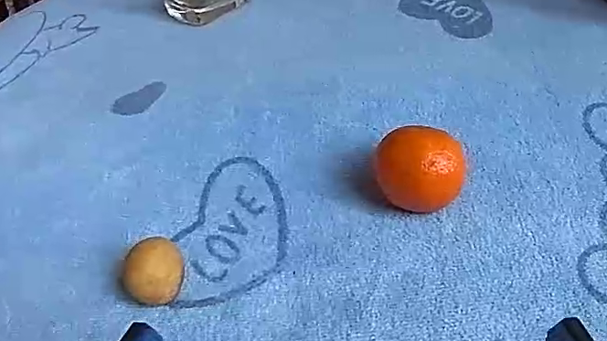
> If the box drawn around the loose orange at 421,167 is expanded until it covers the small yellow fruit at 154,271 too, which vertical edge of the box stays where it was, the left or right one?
Right
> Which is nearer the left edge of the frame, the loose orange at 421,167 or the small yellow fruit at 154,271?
The small yellow fruit
